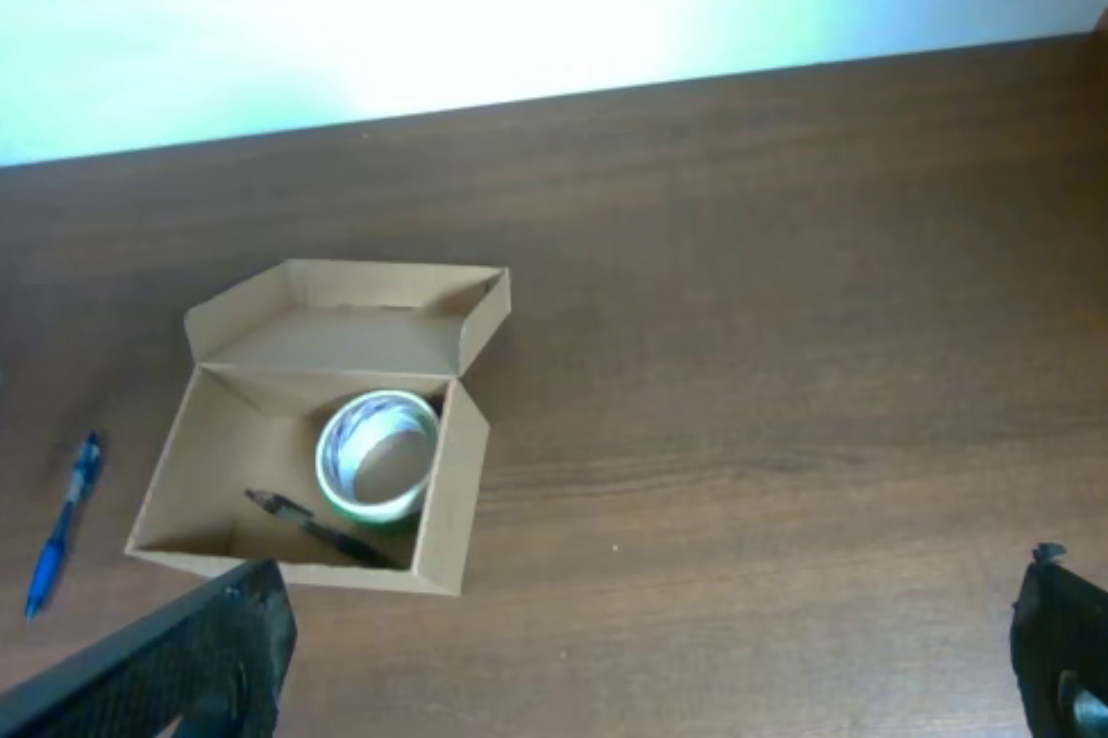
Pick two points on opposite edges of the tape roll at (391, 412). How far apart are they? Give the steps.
Physical size ~ 9.3 cm
Edges: (376, 391), (376, 523)
Size in the image = 523 - 391 = 132 px
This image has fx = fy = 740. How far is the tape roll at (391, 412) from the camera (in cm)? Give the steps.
Distance = focal length * physical size / size in the image = 740 * 9.3 / 132 = 52.1 cm
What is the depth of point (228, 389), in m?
0.551
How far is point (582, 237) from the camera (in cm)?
68.0
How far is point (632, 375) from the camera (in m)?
0.615
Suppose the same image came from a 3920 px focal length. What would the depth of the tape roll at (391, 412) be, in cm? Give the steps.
Distance = focal length * physical size / size in the image = 3920 * 9.3 / 132 = 276.2 cm
